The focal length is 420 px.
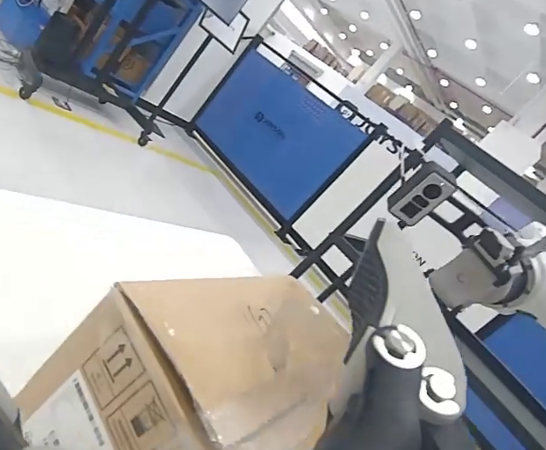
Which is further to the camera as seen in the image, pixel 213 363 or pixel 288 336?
pixel 288 336

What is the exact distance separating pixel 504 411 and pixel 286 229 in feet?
8.720

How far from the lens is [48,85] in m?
2.572

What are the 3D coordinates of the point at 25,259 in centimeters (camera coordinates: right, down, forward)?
(-27.7, 4.1, 43.3)

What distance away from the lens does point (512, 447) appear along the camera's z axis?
2821 mm

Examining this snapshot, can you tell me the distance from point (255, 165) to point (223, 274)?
3.049 m

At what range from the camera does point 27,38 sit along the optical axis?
2.655 meters

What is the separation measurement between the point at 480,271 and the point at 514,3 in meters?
5.709

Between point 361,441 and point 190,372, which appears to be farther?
point 190,372

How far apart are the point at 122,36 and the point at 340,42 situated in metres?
3.753

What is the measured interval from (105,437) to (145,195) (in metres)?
2.231

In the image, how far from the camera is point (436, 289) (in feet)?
1.527

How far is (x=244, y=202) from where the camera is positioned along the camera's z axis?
11.824ft

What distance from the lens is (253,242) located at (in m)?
3.051

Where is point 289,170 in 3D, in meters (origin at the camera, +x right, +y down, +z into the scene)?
(0.135, -0.455, 3.637)

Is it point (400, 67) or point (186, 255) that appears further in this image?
point (400, 67)

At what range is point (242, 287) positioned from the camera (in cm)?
40.4

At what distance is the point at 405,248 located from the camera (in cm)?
12.3

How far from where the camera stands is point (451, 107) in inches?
233.36

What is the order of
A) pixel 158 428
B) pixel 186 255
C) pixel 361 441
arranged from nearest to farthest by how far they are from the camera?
pixel 361 441 → pixel 158 428 → pixel 186 255

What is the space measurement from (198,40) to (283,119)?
100.3 cm

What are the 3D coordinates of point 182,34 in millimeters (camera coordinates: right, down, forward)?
(-723, -1574, 3350)

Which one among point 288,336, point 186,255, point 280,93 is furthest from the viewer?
point 280,93
